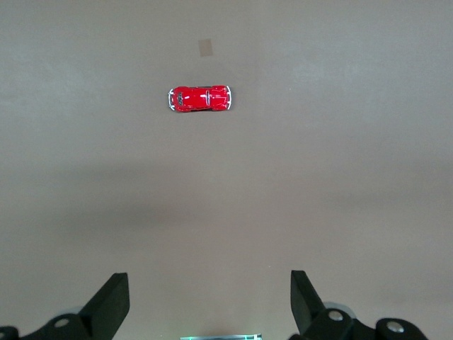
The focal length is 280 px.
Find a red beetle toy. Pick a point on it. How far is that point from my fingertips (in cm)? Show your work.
Where the fingertips would meet: at (211, 276), depth ≈ 16.4 cm
Red beetle toy: at (199, 98), depth ≈ 49.9 cm
Forward = object depth - fingertip depth = 49.9 - 16.4 = 33.5 cm
Right of the fingertips ≈ -4.3 cm
Down from the fingertips ≈ -19.9 cm
Distance = √(forward² + right² + down²) = √(33.5² + (-4.3)² + (-19.9)²) = 39.2 cm
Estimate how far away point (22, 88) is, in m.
0.509
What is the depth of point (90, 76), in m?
0.508
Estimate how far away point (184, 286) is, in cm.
61.3
